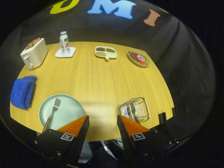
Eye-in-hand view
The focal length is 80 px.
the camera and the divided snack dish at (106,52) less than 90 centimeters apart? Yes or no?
Yes.
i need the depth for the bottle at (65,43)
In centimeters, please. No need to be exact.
30 centimeters.
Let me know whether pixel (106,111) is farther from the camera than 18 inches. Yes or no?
No.
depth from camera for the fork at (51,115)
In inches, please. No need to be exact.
8 inches.
